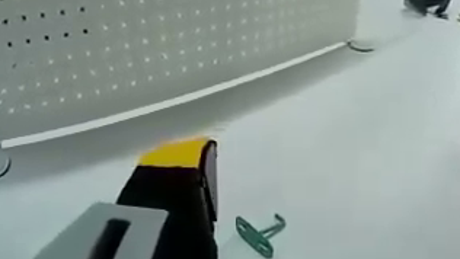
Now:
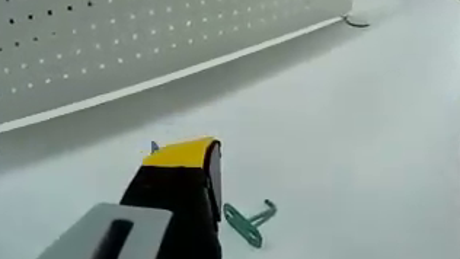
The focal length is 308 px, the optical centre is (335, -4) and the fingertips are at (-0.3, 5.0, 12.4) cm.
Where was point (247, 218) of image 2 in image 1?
[259, 231]
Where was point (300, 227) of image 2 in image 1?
[308, 240]
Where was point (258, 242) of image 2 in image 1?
[269, 253]
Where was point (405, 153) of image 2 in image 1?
[408, 170]
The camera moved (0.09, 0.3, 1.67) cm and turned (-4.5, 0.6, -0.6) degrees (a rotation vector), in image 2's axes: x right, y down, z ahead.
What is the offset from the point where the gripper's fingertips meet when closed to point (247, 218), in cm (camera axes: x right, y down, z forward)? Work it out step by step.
In image 1: (259, 231)
Lens distortion: too large to triangulate
Depth by eye ≈ 19.5 cm
Right of the camera ≈ -7.2 cm
Down from the camera ≈ 18.0 cm
Offset = (right, down, depth) − fingertips = (-7.2, 18.0, 19.5) − (-0.3, 5.0, 12.4) = (-6.9, 13.0, 7.1) cm
Would closing now pinch that exact spot? no
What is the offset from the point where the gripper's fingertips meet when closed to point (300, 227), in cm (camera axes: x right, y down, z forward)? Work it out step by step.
In image 1: (308, 240)
Lens distortion: too large to triangulate
Depth by eye ≈ 19.5 cm
Right of the camera ≈ -2.8 cm
Down from the camera ≈ 18.5 cm
Offset = (right, down, depth) − fingertips = (-2.8, 18.5, 19.5) − (-0.3, 5.0, 12.4) = (-2.5, 13.5, 7.1) cm
Would closing now pinch that exact spot? no
